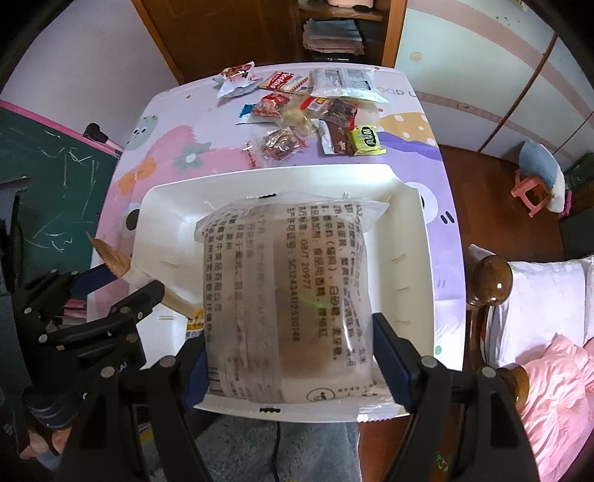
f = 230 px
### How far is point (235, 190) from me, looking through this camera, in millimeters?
Close to 250 mm.

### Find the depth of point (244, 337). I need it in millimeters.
Maybe 84 mm.

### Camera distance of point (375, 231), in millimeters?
Looks like 276 mm.

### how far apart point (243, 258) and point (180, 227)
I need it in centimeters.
Close to 25.9 cm.

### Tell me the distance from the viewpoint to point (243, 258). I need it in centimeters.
I'd estimate 8.9 cm.

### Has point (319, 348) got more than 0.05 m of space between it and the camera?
Yes.

